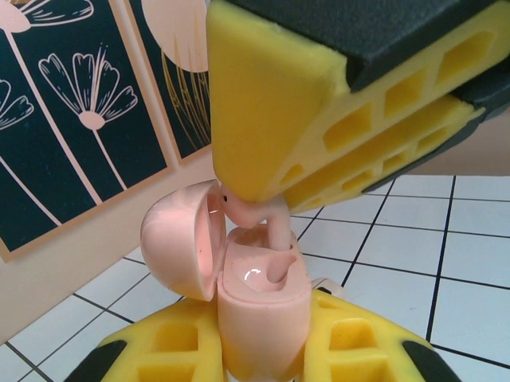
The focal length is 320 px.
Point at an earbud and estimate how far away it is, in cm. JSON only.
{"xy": [247, 215], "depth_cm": 7.7}
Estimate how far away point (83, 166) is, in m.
0.520
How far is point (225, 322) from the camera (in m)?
0.070
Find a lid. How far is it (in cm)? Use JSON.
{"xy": [183, 238], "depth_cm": 6.8}
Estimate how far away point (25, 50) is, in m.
0.448
